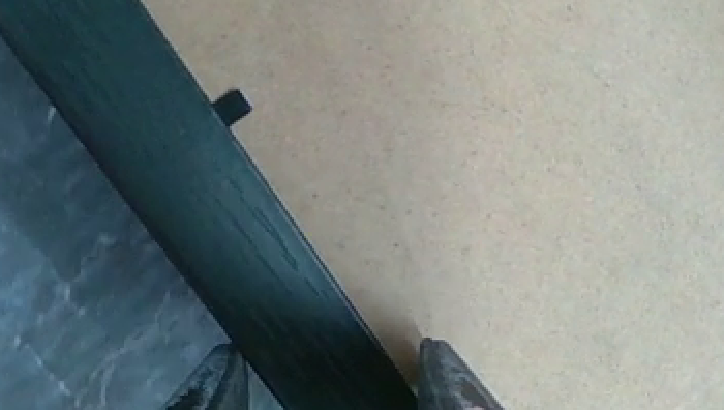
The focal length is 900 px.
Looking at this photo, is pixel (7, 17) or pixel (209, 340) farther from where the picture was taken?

Pixel (209, 340).

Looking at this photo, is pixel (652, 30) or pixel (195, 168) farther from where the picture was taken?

Pixel (652, 30).

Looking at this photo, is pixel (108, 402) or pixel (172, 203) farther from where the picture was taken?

Pixel (108, 402).

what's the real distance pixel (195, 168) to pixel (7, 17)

3.3 centimetres.

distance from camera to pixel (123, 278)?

15.3 centimetres.

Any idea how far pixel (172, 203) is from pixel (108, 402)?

4.4 centimetres.

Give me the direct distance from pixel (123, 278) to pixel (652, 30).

10.2 centimetres.

